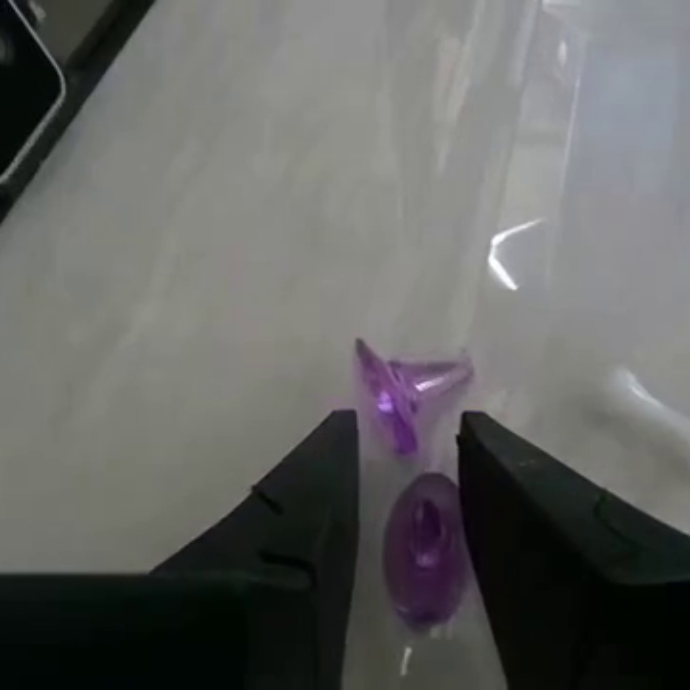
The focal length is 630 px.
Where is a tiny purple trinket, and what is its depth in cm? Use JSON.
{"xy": [424, 533], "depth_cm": 10.5}
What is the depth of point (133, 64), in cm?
19.6
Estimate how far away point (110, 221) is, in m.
0.159
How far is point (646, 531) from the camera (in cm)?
6.6
